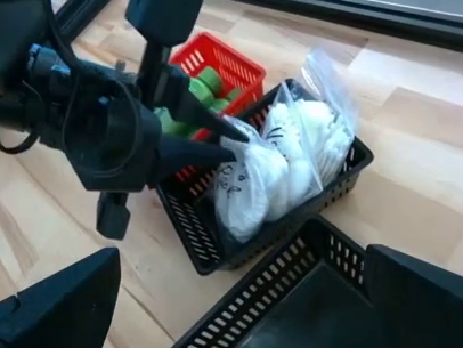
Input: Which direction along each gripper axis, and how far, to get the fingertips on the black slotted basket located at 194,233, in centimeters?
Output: left by 3.0 cm; down by 8.1 cm; forward by 19.5 cm
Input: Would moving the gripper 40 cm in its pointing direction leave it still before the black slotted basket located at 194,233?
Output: nope
